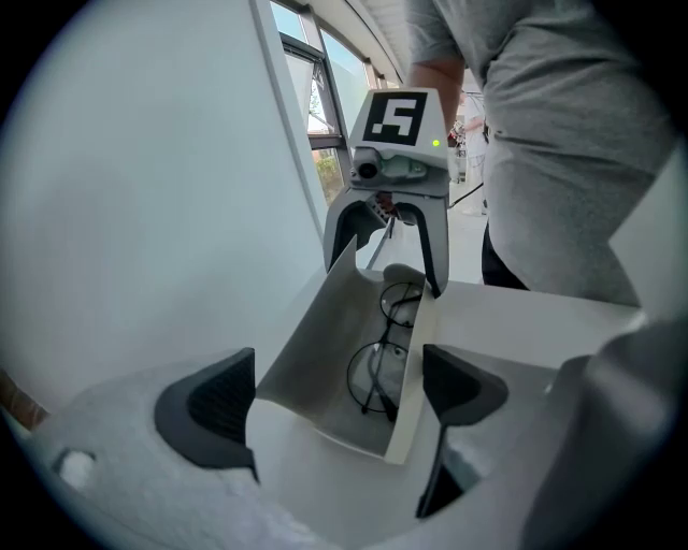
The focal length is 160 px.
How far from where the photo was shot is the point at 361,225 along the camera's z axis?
0.205 m

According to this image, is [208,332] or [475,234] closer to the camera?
[208,332]

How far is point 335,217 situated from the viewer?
178mm

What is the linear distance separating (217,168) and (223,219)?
13.7cm

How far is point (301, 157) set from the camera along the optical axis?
0.531m

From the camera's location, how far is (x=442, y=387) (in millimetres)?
79

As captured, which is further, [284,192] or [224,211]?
[284,192]

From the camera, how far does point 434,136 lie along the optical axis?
0.335 ft

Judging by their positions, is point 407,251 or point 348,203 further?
point 407,251

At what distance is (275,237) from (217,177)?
0.844ft

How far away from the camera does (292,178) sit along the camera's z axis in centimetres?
54.6

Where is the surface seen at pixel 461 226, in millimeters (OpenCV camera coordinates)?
(1529, -603, 1787)

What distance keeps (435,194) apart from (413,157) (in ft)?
0.135

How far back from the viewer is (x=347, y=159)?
1330 millimetres

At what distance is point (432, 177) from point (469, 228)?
7.484 ft

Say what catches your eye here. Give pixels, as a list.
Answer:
- lid [305,345]
- glasses [380,365]

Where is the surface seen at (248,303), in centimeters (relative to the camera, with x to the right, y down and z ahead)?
(-29.3, 9.6, 45.8)

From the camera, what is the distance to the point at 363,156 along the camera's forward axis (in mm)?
139
